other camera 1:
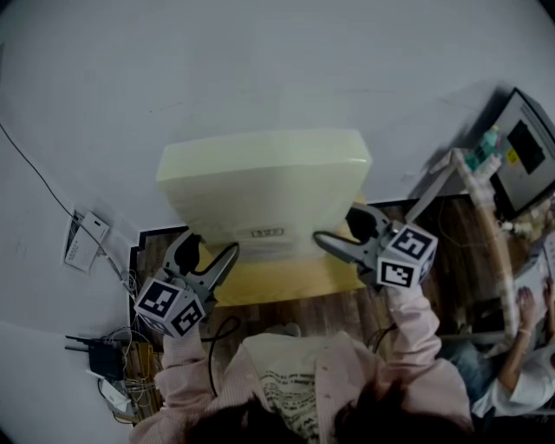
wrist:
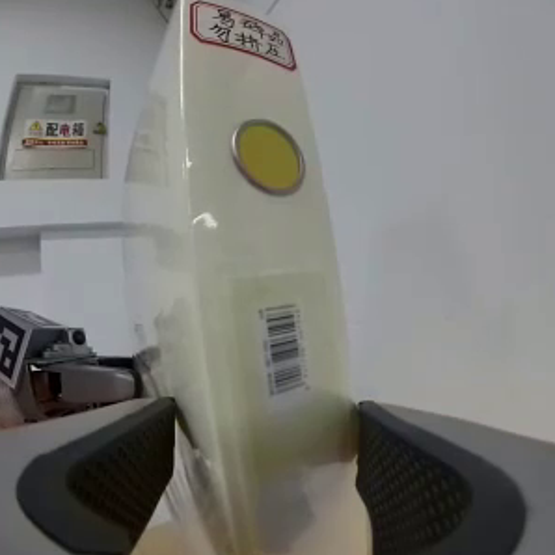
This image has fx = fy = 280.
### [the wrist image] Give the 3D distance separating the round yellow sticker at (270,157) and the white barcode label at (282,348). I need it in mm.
Approx. 60 mm

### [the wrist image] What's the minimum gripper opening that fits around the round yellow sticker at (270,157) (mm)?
Approx. 27 mm

